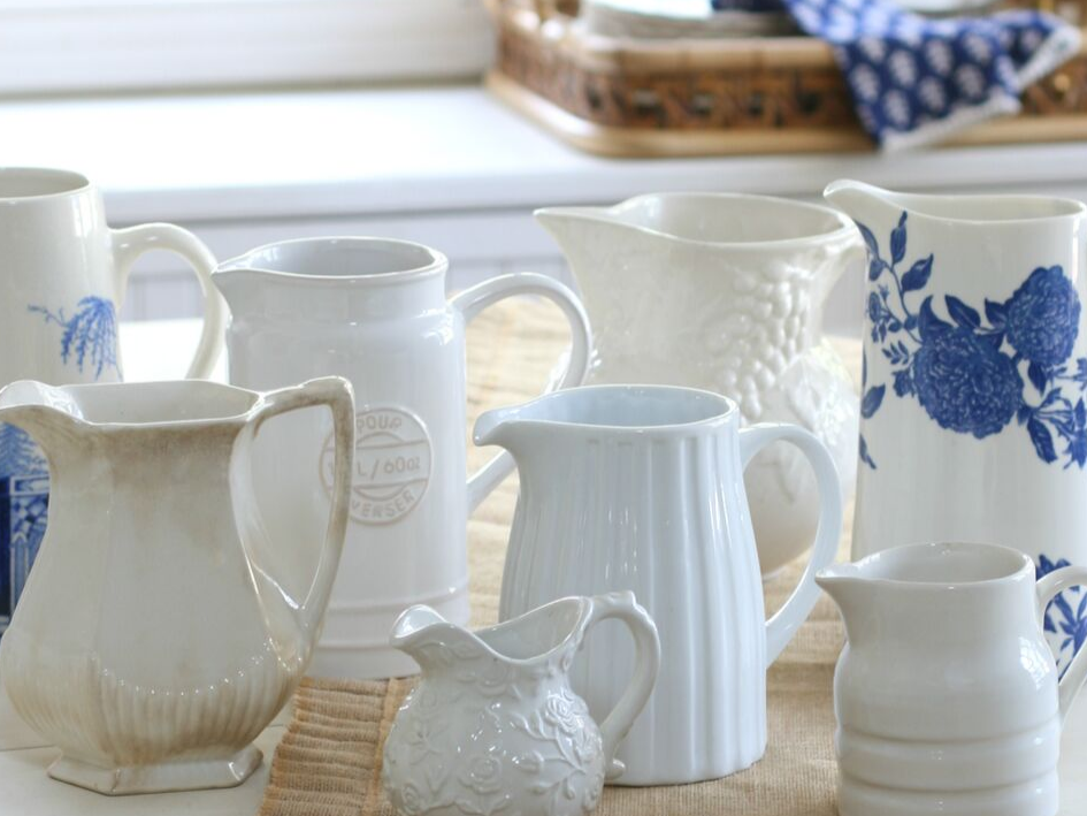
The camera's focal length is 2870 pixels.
What distance separates the white ribbed pitcher at (664, 553) from the camera?
(a) 2.0 feet
(b) 8.9 feet
(c) 4.2 feet
(d) 0.9 feet
Answer: (c) 4.2 feet
What distance separates the small embossed floral creamer at (507, 733) from the camera?
(a) 11.0 feet
(b) 6.6 feet
(c) 18.4 feet
(d) 3.9 feet
Answer: (d) 3.9 feet
What distance separates pixel (1051, 328) from the camera?
(a) 3.1 feet
(b) 9.2 feet
(c) 4.5 feet
(d) 6.4 feet
Answer: (c) 4.5 feet
What distance separates pixel (729, 702) from the camera?
(a) 1.1 feet
(b) 0.6 feet
(c) 2.2 feet
(d) 4.3 feet
Answer: (d) 4.3 feet
